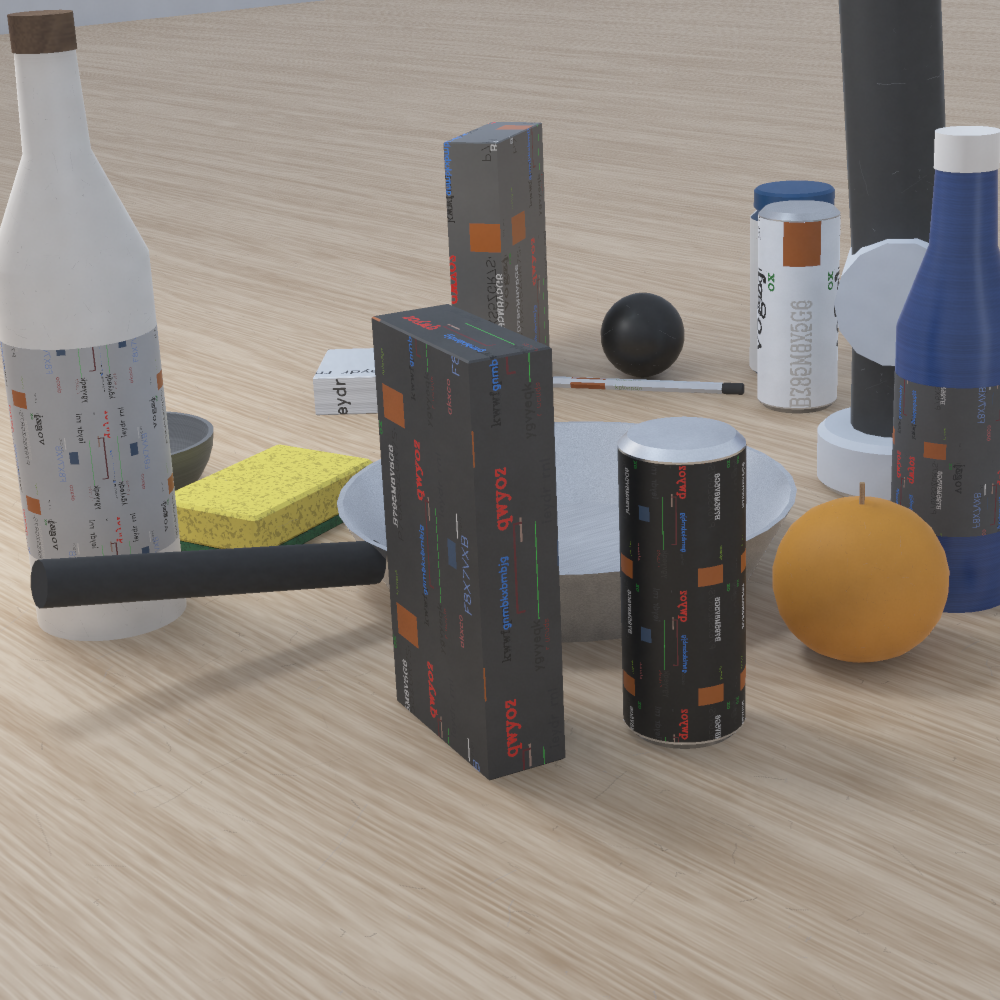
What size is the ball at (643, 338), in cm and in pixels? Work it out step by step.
Actual span ≈ 5.8 cm
Endpoints: (643, 293), (643, 376)
Span in pixels = 376 - 293 = 83 px
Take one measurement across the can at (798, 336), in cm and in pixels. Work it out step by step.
Actual span ≈ 13.9 cm
Endpoints: (798, 412), (799, 200)
Span in pixels = √((799 - 798)² + (412 - 200)²) = 212 px
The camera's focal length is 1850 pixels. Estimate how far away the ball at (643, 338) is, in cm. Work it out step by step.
Distance = focal length × actual span / span in pixels = 1850 × 5.8 / 83 = 129.3 cm
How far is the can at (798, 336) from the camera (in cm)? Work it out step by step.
Distance = focal length × actual span / span in pixels = 1850 × 13.9 / 212 = 121.3 cm
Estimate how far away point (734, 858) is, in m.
0.704
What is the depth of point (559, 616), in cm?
76.3
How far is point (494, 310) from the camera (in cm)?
128.6
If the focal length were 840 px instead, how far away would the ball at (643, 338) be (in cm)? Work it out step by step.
Distance = focal length × actual span / span in pixels = 840 × 5.8 / 83 = 58.7 cm
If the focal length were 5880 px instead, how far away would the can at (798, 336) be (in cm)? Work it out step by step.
Distance = focal length × actual span / span in pixels = 5880 × 13.9 / 212 = 385.5 cm
